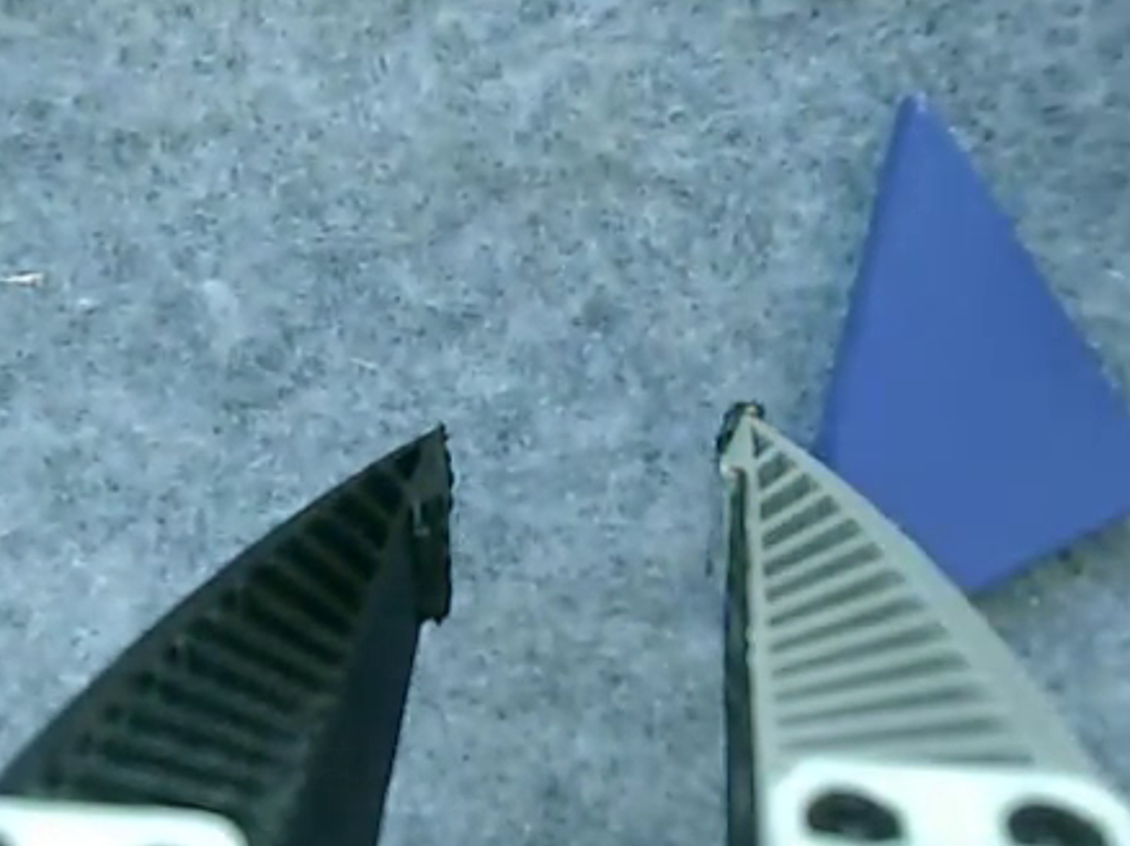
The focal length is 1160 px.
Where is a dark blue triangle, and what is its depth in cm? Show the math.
Pixel: (973, 413)
Edge pixels: (822, 434), (1048, 291)
Apparent size = √((1048 − 822)² + (434 − 291)²) = 267 px
Real size ≈ 2.6 cm
Depth = focal length × real size / apparent size = 1160 × 2.6 / 267 = 11.3 cm
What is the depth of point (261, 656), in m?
0.094
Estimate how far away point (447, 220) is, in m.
0.132
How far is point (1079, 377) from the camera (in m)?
0.115
